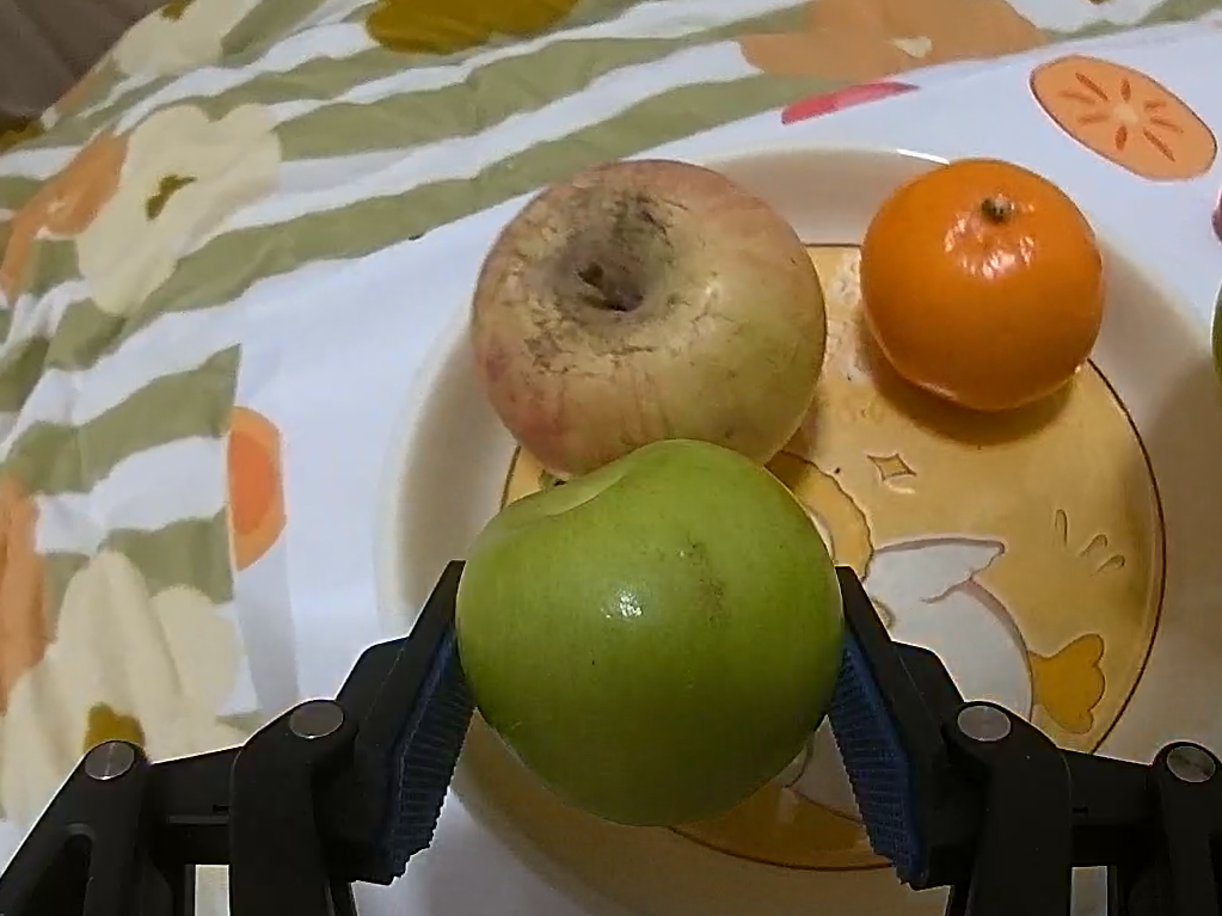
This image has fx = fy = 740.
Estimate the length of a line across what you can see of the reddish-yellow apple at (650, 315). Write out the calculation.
Actual size ≈ 6.8 cm
Edges: (470, 329), (825, 303)
Size in the image = √((825 - 470)² + (329 - 303)²) = 356 px
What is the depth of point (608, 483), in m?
0.097
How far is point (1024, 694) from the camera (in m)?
0.132
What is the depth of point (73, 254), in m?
0.572
